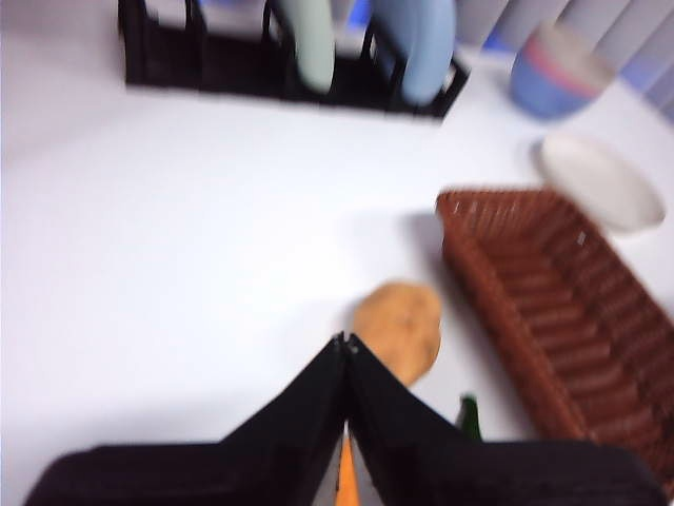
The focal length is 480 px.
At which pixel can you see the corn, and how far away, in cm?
I can't spot any corn.

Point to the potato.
(398, 328)

